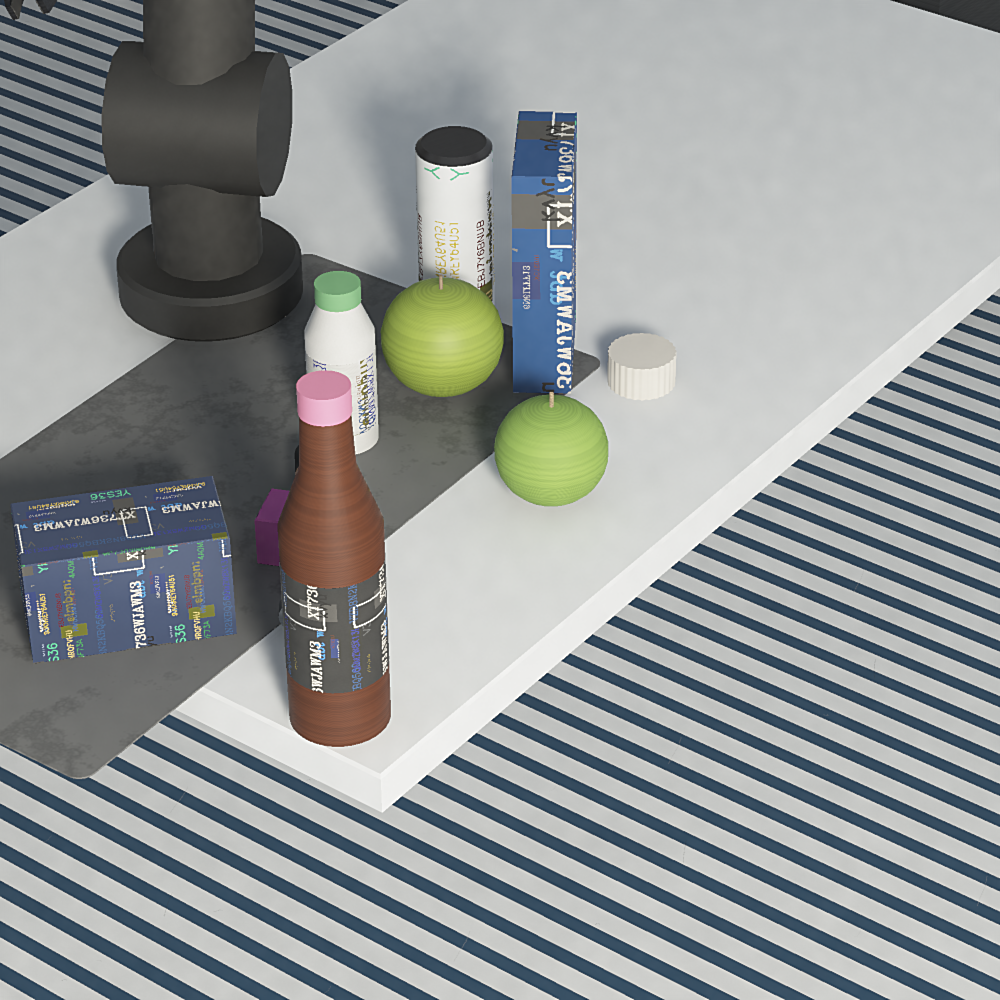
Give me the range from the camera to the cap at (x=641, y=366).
2.08 m

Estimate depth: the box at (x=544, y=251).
2.03 m

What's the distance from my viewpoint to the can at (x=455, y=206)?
2.11 m

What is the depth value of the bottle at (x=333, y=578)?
1.72 m

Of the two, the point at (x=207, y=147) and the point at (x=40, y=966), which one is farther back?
The point at (x=40, y=966)

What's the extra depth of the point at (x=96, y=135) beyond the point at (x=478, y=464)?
1.67 m

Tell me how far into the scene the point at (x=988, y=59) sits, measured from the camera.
2.49 m

